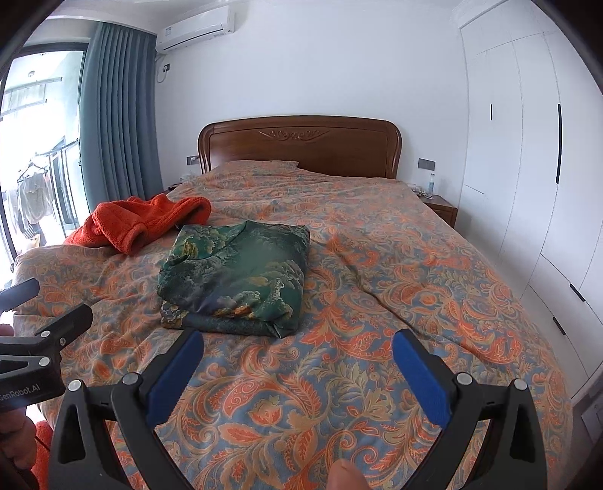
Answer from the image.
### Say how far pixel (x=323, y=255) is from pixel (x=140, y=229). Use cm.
57.5 centimetres

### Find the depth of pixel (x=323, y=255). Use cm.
62.3 centimetres

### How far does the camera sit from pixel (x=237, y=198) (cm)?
120.1 centimetres

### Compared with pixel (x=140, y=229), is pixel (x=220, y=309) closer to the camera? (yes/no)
Yes

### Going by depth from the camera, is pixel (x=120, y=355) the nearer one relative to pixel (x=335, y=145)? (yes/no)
Yes

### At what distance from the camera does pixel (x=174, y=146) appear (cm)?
197.7 centimetres

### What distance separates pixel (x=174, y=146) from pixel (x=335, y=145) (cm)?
163.1 centimetres

